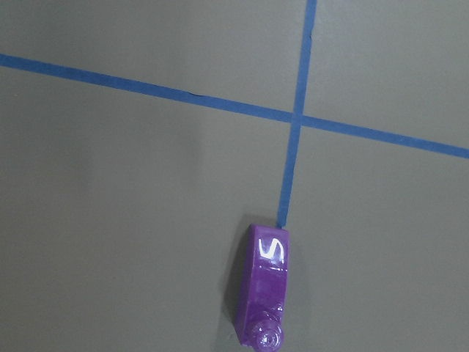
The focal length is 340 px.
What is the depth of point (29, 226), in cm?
28.6
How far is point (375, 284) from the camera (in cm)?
33.3
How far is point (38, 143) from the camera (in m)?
0.29
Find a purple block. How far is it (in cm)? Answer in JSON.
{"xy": [258, 324], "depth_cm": 26.0}
